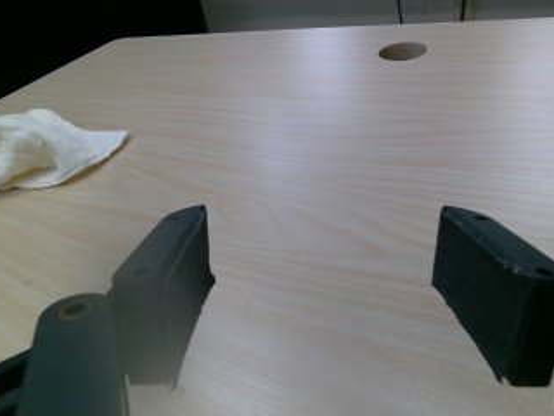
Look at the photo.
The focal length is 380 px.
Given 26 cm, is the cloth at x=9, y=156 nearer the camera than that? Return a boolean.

false

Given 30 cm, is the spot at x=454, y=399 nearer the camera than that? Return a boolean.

true

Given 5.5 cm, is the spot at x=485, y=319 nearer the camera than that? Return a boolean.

false

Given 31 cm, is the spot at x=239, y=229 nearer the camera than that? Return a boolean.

true

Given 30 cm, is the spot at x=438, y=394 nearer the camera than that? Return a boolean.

true

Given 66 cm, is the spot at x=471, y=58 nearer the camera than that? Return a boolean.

true

